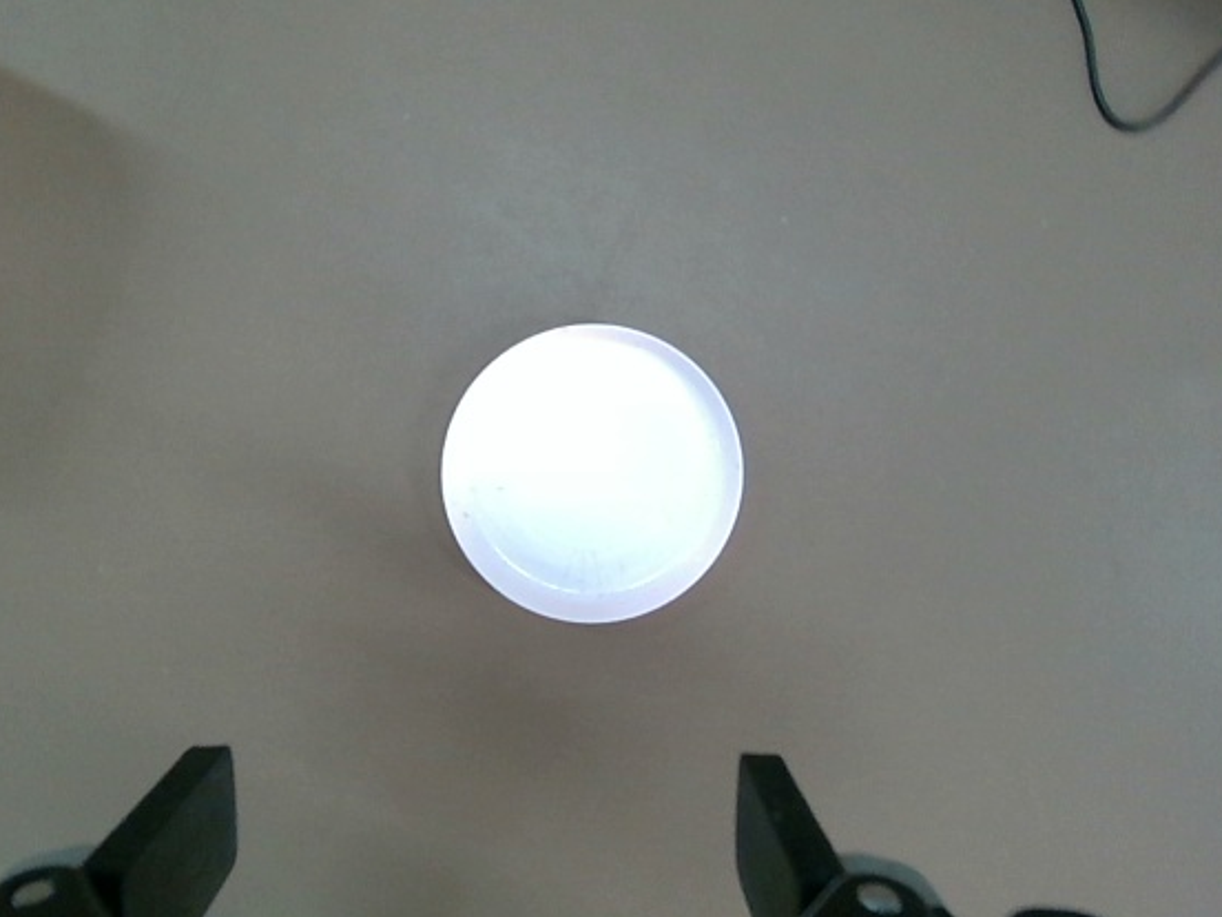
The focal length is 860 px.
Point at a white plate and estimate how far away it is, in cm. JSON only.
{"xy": [592, 457], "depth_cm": 53.9}
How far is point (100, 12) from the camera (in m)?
0.52
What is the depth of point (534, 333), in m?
0.54
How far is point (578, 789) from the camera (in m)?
0.57
